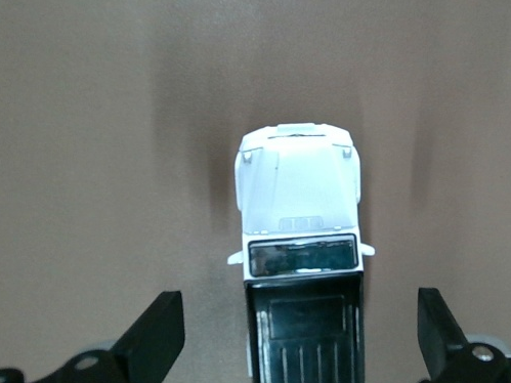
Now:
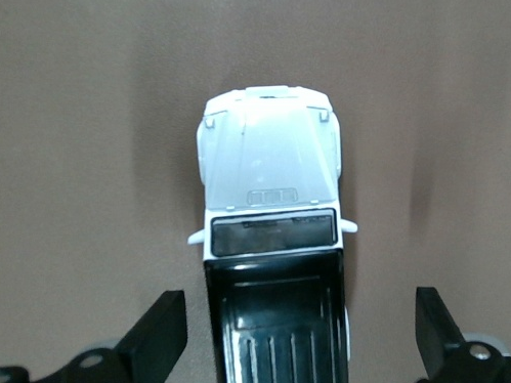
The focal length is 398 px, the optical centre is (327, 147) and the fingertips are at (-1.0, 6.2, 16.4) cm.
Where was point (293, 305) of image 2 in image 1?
[320, 320]
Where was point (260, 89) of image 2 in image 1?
[290, 126]
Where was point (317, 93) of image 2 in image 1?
[341, 130]
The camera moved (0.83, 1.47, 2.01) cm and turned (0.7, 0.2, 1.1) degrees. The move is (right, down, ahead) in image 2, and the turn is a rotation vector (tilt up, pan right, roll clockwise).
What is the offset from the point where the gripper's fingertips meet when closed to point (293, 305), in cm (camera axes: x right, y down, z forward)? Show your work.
Match in image 1: (320, 320)
Lens distortion: small
With the camera's turn undone = (320, 320) rotated by (-0.7, -0.2, -1.1) degrees = (322, 326)
Disparity in x = 322 − 293 = 29 px
Pixels from centre = 322 − 327 = -5 px
Depth = (focal length × move right − pixels from centre × move ahead) / disparity = (398 × 0.83 − (-5) × 2.01) / 29 = (330.34 − (-10.05)) / 29 = 340.39 / 29 = 11.7 cm
Right of the camera = (x − centre x) × depth / focal length = (293 − 327) × 11.7 / 398 = -1.0 cm
Down from the camera = (y − centre y) × depth / focal length = (305 − 147) × 11.7 / 398 = 4.6 cm
Offset = (right, down, depth) − fingertips = (-1.0, 4.6, 11.7) − (-1.0, 6.2, 16.4) = (0.0, -1.6, -4.7) cm
Between the fingers? no
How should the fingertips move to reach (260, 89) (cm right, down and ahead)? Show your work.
Match in image 1: (290, 126)
Lens distortion: small
With the camera's turn undone = (290, 126) rotated by (-0.7, -0.2, -1.1) degrees = (288, 132)
Disparity in y = 132 − 89 = 43 px
Pixels from centre = 132 − 147 = -15 px
Depth = (focal length × move down − pixels from centre × move ahead) / disparity = (398 × 1.47 − (-15) × 2.01) / 43 = (585.06 − (-30.15)) / 43 = 615.21 / 43 = 14.3 cm
Right of the camera = (x − centre x) × depth / focal length = (260 − 327) × 14.3 / 398 = -2.4 cm
Down from the camera = (y − centre y) × depth / focal length = (89 − 147) × 14.3 / 398 = -2.1 cm
Offset = (right, down, depth) − fingertips = (-2.4, -2.1, 14.3) − (-1.0, 6.2, 16.4) = (-1.4, -8.3, -2.1) cm
Between the fingers? no
